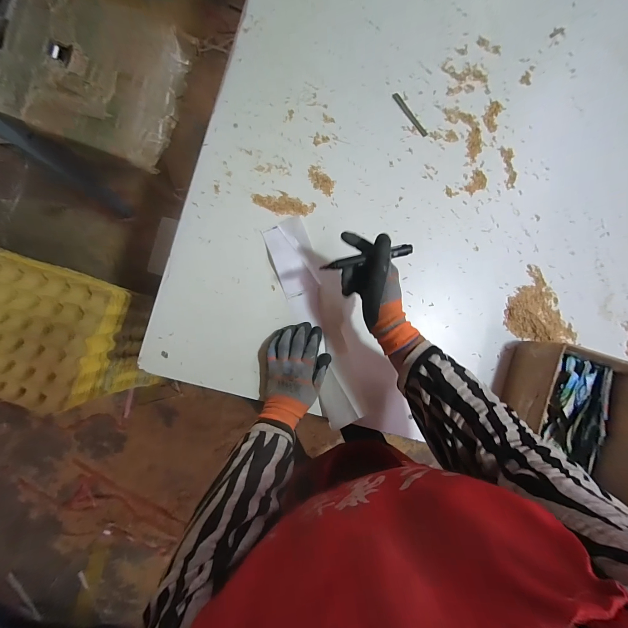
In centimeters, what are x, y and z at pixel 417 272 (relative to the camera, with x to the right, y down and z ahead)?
(19.2, -7.6, 53.6)

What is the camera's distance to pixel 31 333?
0.650 m

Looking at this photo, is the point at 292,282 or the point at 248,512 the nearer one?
the point at 248,512

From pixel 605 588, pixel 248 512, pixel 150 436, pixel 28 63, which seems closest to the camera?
pixel 605 588

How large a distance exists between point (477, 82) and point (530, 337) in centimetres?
51.7

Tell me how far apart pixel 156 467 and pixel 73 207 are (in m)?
1.296

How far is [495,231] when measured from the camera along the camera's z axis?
552 millimetres

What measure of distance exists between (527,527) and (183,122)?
170.5cm

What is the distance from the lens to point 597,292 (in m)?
0.566

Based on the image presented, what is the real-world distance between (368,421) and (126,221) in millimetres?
1426

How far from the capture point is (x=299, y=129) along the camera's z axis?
1.784 feet

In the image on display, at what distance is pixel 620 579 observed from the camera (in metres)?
0.172

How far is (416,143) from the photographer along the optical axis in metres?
0.559

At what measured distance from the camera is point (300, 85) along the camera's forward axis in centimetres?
55.4

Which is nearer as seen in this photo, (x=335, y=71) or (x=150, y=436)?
(x=335, y=71)

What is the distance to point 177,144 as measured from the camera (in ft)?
4.405

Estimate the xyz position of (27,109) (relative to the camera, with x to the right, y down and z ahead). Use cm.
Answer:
(-66.2, -47.4, 66.6)

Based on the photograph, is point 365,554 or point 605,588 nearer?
point 605,588

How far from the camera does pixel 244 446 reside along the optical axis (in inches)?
15.59

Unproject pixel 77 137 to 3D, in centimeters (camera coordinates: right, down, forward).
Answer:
(-54.7, -40.9, 66.6)

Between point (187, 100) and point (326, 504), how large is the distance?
5.403ft

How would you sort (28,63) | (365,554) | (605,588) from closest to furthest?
(605,588) < (365,554) < (28,63)

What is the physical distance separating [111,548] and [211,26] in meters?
2.821
